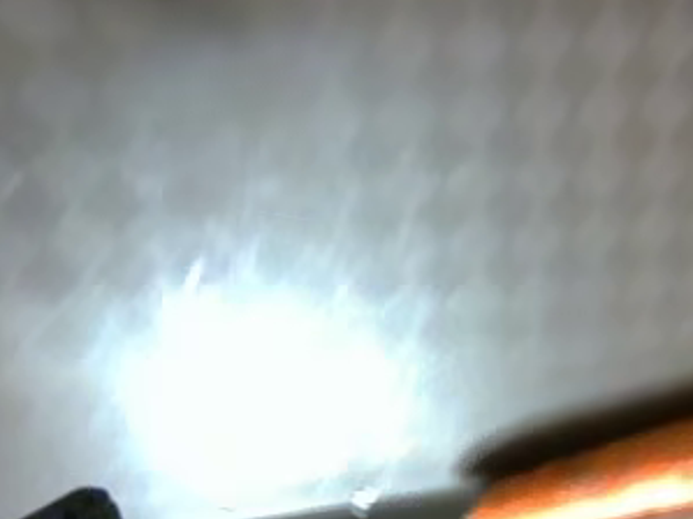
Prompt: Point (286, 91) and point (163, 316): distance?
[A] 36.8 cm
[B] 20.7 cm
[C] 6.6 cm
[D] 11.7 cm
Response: [C]

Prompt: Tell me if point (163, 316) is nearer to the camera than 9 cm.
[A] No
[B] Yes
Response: [A]

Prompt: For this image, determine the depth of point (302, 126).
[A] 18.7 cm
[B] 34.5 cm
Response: [A]

